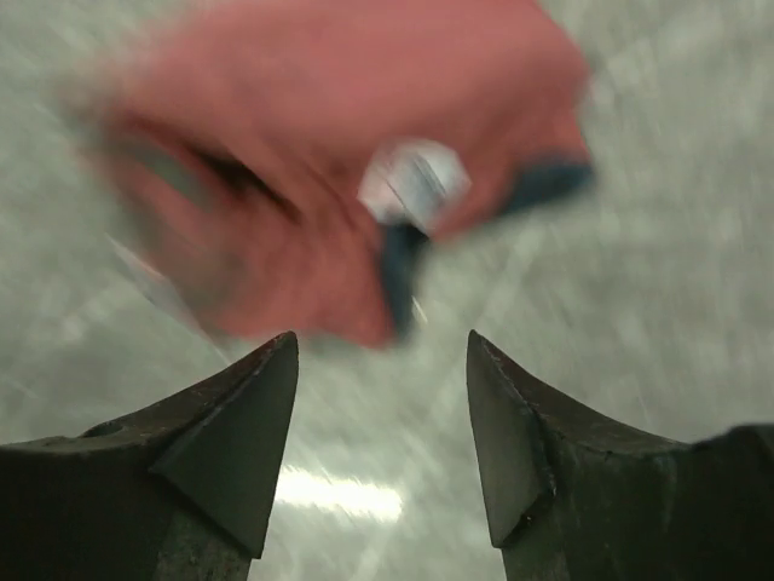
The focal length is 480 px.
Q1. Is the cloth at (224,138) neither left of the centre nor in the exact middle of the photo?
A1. No.

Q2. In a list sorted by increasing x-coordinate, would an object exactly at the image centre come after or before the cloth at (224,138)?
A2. After.

